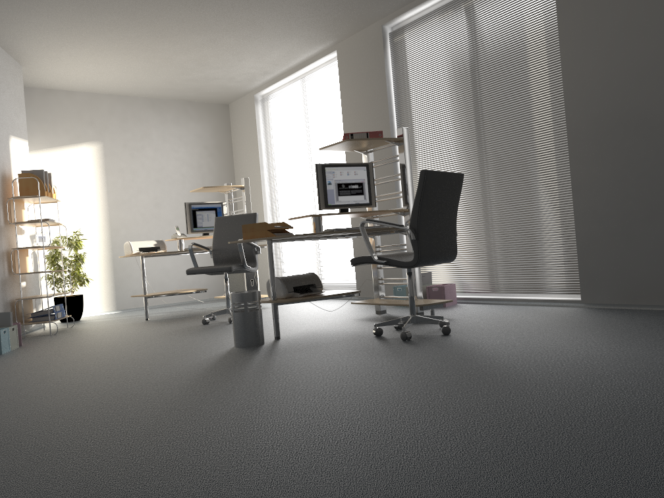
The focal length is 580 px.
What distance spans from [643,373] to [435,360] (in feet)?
3.12

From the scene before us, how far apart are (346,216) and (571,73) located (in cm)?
207

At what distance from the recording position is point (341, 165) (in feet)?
15.7

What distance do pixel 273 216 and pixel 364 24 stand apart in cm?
320

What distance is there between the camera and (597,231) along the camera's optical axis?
442cm

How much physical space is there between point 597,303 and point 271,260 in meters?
2.49

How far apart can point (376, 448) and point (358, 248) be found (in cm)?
502

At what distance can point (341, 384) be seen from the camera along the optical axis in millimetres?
2631

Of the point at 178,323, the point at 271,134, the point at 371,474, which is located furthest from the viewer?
the point at 271,134

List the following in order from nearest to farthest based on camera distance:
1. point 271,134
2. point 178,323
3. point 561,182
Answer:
point 561,182 < point 178,323 < point 271,134

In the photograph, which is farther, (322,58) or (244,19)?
(322,58)

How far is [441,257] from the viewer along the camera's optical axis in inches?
150

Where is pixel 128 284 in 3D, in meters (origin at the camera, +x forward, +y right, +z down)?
(8.04, -2.80, 0.49)

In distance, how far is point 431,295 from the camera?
5.40 meters

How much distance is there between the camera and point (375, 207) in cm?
491

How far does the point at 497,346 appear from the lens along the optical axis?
3.21m

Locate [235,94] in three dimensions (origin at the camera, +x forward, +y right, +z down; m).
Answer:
(8.55, -1.41, -2.26)

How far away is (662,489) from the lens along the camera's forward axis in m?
1.33

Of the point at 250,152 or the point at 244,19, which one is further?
the point at 250,152

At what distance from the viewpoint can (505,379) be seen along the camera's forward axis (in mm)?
2478

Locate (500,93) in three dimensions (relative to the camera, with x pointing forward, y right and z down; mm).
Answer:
(5112, 1473, -1363)

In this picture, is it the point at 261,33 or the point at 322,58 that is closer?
the point at 261,33

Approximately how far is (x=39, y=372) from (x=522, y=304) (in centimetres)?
369
